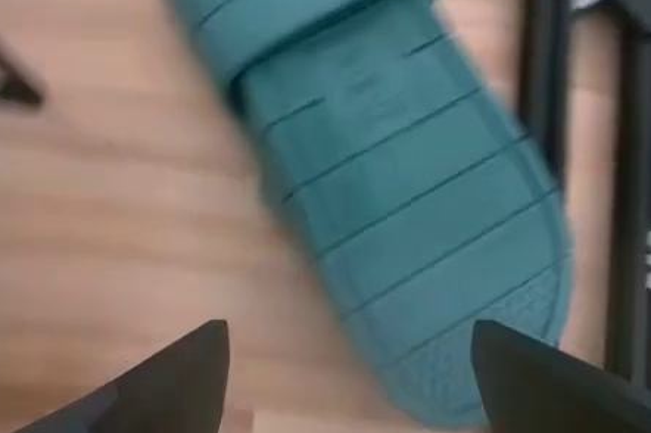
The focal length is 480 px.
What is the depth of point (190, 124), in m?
0.246
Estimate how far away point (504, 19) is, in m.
0.259
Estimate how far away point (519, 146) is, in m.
0.192
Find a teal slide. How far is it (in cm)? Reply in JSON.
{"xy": [413, 206], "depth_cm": 18.7}
